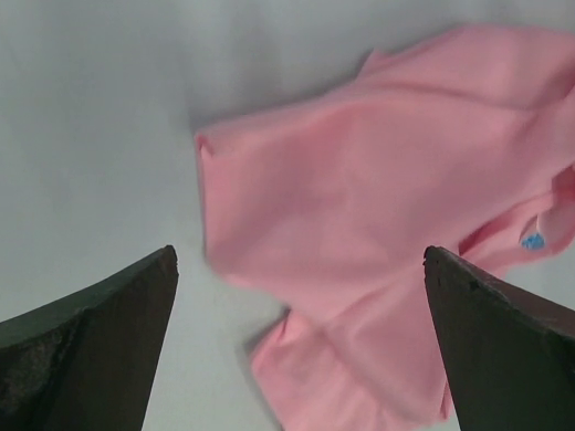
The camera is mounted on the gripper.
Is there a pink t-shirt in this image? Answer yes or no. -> yes
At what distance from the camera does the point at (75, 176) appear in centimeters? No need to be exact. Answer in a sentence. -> The point at (75, 176) is at a depth of 24 cm.
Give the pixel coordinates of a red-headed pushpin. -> I don't see a red-headed pushpin.
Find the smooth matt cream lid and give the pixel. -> No smooth matt cream lid in view, so I can't say.
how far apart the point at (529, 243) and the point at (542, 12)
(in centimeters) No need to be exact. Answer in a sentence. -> A straight line from the point at (529, 243) to the point at (542, 12) would be 18 cm long.
